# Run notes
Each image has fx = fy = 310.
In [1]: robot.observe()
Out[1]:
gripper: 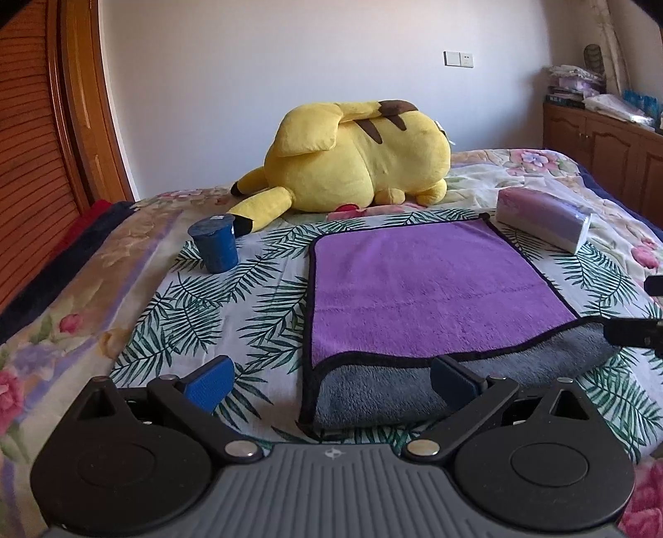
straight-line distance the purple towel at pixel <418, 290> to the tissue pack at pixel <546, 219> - 25.0 cm
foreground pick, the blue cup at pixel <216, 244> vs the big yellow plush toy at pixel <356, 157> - the blue cup
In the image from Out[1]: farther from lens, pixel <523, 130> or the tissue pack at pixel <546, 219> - pixel <523, 130>
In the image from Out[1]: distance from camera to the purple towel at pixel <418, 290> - 31.8 cm
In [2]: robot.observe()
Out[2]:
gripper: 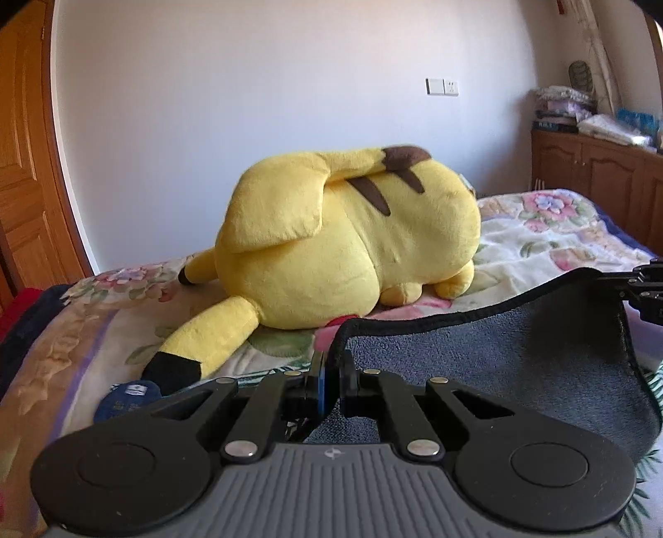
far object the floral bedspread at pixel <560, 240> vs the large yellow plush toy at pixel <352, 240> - the floral bedspread
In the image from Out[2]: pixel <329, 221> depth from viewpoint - 35.8 cm
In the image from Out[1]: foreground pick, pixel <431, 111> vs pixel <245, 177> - pixel <245, 177>
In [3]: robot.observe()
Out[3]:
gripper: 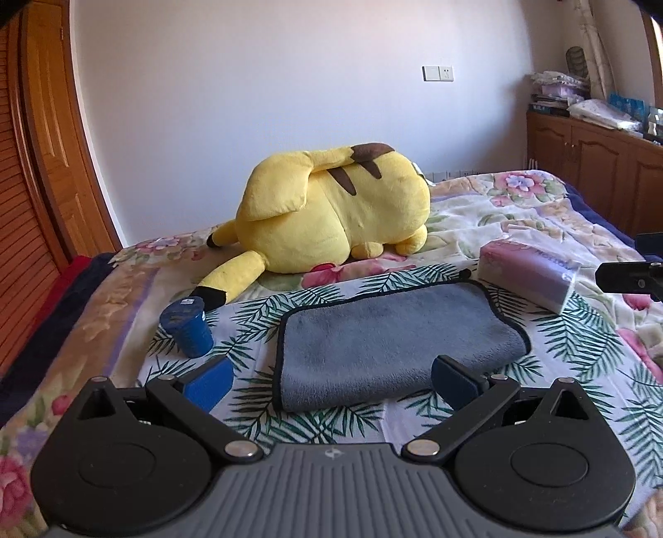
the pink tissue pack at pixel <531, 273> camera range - 36.6 cm
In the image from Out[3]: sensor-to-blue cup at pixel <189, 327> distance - 35.8 cm
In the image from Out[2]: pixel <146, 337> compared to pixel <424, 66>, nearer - pixel <146, 337>
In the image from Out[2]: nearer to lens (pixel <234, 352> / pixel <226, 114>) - pixel <234, 352>
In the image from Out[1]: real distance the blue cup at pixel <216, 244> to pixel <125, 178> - 151.7 cm
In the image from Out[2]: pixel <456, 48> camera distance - 106.6 cm
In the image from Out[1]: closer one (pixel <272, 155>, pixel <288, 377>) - pixel <288, 377>
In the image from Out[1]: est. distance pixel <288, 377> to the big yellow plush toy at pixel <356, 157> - 44.0 cm
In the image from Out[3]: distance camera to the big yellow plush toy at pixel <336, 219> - 54.1 cm
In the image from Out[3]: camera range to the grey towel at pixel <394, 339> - 35.2 cm
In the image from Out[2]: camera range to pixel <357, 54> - 105.9 cm
